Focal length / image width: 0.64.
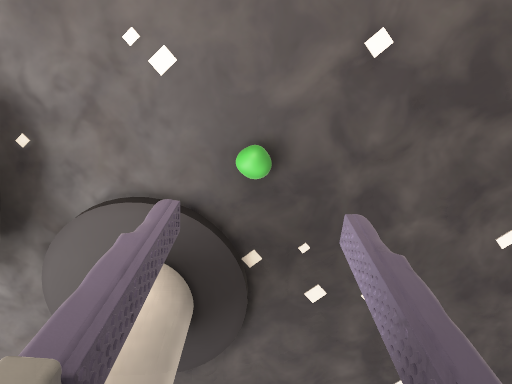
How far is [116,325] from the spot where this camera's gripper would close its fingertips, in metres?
0.09

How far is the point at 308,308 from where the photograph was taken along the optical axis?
0.33 m

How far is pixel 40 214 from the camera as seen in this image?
295mm

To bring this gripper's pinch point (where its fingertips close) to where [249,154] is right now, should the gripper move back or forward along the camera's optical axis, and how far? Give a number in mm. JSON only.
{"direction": "forward", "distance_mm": 84}

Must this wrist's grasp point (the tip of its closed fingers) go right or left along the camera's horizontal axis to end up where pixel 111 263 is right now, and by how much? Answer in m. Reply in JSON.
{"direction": "left", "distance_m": 0.049}

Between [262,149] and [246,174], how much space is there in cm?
2.3

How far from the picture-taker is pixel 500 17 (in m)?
0.24

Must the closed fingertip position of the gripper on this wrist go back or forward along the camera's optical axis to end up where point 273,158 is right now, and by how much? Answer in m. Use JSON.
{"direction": "forward", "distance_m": 0.107}

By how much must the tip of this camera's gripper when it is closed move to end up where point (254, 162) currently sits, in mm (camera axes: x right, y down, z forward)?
(-4, -37, 83)

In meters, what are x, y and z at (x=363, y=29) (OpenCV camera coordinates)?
(0.077, -0.117, 0.240)

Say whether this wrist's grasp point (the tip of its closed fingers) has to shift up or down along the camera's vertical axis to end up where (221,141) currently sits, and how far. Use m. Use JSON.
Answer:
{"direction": "up", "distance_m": 0.056}

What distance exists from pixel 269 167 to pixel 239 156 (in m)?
0.03

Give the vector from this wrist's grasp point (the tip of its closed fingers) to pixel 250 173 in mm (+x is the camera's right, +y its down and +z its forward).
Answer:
(-7, -29, 88)

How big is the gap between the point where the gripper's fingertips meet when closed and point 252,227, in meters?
0.13

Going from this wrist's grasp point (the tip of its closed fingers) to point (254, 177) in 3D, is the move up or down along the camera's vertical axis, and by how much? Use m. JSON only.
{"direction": "up", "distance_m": 0.026}

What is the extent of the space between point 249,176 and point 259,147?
0.077 ft

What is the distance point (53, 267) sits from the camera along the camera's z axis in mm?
295

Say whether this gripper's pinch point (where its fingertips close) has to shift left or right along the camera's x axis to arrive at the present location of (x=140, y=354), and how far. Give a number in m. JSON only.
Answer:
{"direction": "left", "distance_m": 0.074}

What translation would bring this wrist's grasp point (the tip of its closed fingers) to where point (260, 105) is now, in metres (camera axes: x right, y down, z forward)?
(0.001, -0.082, 0.092)

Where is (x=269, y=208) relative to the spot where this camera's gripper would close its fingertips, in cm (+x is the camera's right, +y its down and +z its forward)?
(0.9, -0.1, 12.2)
